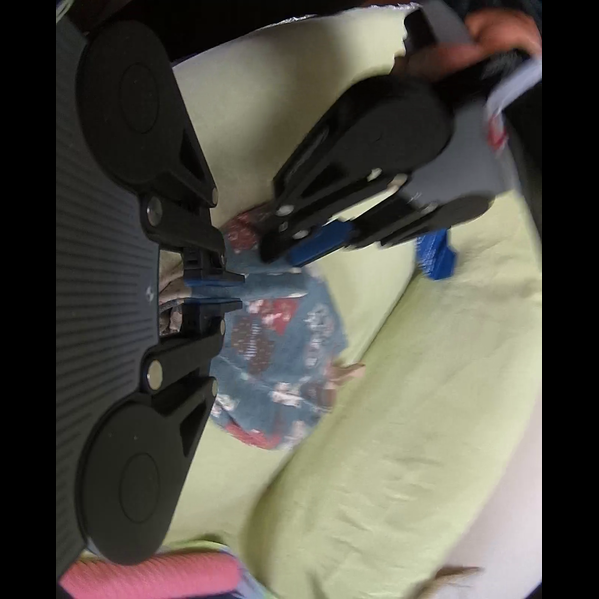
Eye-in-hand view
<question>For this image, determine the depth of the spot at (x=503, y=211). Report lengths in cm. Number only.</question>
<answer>63.9</answer>
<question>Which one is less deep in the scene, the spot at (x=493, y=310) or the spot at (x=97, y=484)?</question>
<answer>spot at (x=97, y=484)</answer>
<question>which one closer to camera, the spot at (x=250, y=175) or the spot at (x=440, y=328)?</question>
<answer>spot at (x=250, y=175)</answer>
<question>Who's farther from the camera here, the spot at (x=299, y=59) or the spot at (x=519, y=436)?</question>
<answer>spot at (x=519, y=436)</answer>
